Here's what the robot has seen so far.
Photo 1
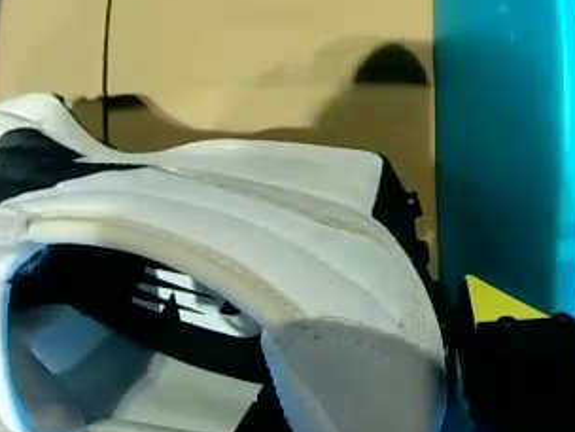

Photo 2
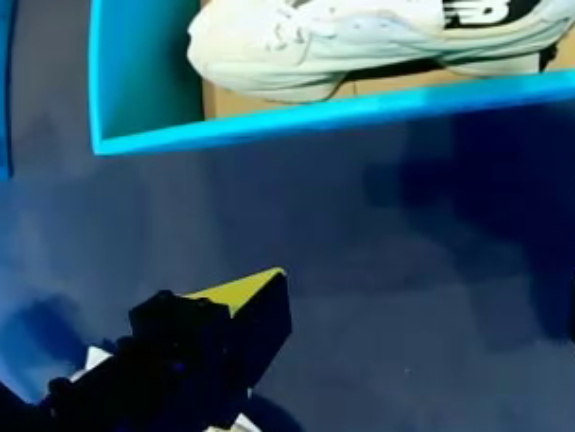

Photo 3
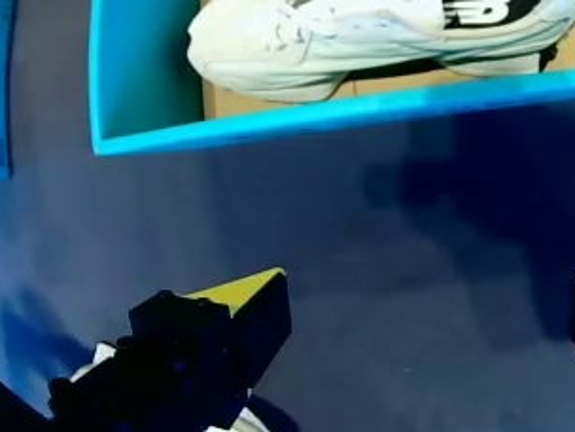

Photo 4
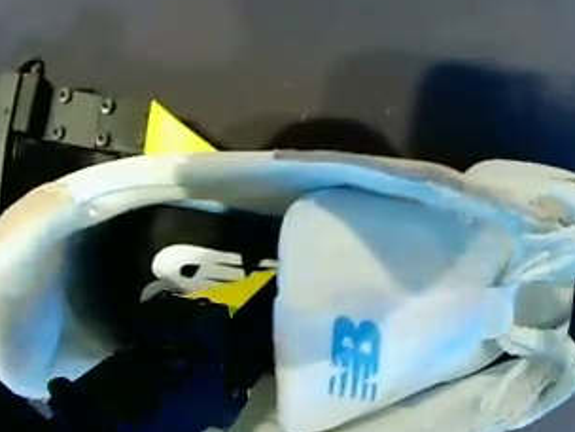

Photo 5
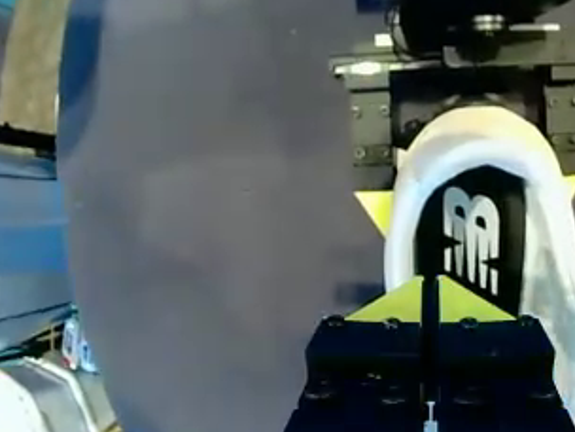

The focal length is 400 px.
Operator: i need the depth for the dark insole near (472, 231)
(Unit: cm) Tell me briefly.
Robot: Its depth is about 18.6 centimetres.
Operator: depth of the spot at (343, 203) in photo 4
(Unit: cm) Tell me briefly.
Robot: About 9.5 centimetres from the camera.
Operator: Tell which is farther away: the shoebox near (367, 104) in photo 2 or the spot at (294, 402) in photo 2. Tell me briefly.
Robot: The spot at (294, 402) in photo 2 lies farther out.
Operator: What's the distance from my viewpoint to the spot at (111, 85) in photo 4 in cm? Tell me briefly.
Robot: Around 18.4 centimetres.
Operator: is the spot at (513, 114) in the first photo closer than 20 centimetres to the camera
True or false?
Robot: True.
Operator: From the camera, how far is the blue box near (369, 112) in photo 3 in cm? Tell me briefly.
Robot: Estimated at 18.4 centimetres.
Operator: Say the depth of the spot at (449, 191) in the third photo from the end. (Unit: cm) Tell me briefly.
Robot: Around 30.0 centimetres.
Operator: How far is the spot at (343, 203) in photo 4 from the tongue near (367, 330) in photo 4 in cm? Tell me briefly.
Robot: Estimated: 3.1 centimetres.
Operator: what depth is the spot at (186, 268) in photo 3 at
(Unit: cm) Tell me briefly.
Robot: The spot at (186, 268) in photo 3 sits about 40.9 centimetres away.
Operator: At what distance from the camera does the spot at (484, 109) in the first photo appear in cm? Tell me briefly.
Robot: That's 13.0 centimetres.
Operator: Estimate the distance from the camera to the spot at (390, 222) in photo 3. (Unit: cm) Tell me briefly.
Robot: Its depth is about 32.2 centimetres.
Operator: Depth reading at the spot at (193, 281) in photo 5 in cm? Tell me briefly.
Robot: Approximately 30.6 centimetres.
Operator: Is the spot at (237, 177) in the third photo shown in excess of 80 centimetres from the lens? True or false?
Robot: False.
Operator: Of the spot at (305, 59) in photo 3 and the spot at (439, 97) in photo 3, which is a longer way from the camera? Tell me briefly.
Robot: I'd go with the spot at (305, 59) in photo 3.
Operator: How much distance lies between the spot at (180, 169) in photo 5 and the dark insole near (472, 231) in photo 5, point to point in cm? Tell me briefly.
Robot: It's about 21.5 centimetres.
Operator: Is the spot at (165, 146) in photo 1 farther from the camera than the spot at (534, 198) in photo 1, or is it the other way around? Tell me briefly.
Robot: The spot at (165, 146) in photo 1, by depth.
